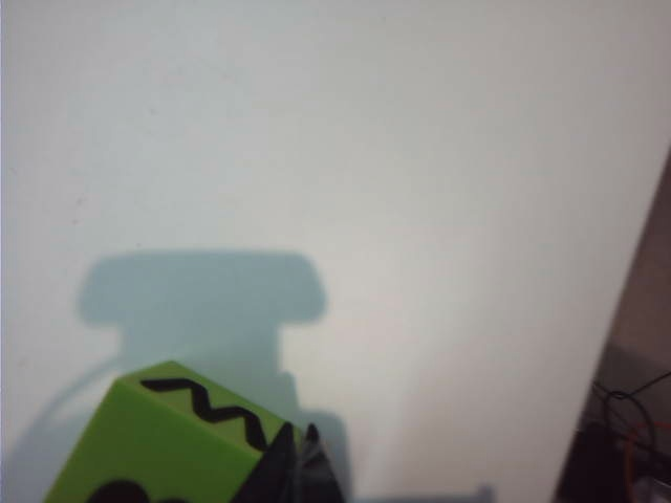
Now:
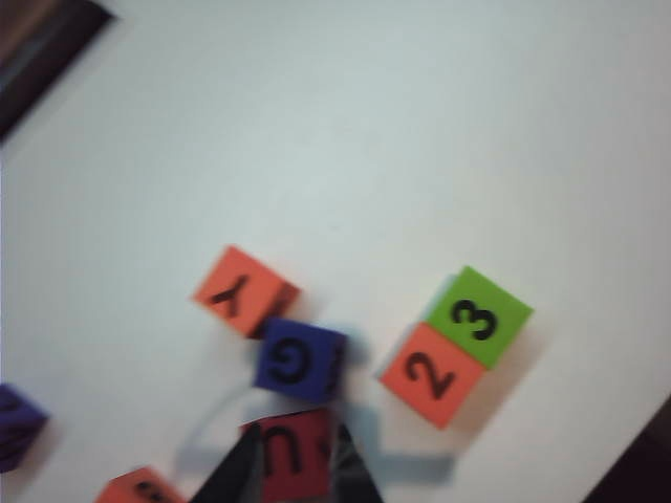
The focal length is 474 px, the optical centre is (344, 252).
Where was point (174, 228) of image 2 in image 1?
out of view
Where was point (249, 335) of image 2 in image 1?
out of view
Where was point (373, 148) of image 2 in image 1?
out of view
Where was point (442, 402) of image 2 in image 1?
out of view
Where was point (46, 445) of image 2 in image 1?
out of view
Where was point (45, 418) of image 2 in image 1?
out of view
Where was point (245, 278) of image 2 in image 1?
out of view
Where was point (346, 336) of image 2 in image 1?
out of view
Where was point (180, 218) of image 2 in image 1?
out of view
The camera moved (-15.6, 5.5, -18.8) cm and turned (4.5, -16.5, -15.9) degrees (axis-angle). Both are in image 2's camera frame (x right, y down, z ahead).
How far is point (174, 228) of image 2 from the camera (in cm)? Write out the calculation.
In image 1: out of view, so can't triangulate
Depth by eye: about 40.9 cm
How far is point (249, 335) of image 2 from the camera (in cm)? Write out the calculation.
In image 1: out of view, so can't triangulate
Depth by eye: about 33.5 cm
